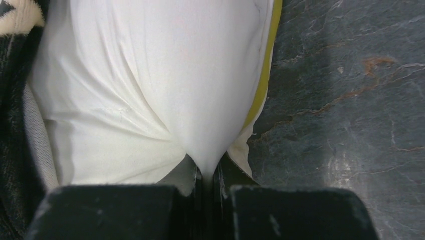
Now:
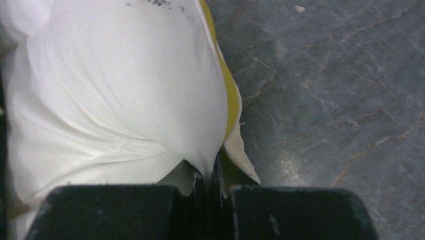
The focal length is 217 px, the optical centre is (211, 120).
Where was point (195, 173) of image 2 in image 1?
on the gripper
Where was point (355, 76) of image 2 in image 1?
out of view
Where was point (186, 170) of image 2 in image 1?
on the gripper
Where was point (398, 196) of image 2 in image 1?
out of view
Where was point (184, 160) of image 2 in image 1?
on the gripper
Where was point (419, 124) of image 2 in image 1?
out of view
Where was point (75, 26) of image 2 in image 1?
out of view
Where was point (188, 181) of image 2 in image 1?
on the gripper
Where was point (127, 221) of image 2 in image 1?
on the gripper
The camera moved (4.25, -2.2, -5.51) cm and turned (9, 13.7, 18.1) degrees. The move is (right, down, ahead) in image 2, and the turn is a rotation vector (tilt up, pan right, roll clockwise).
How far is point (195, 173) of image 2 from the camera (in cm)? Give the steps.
In image 1: it moves with the camera, so can't triangulate
Depth by eye ≈ 8.8 cm
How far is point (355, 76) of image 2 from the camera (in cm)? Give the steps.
In image 1: out of view, so can't triangulate
Depth by eye ≈ 21.1 cm
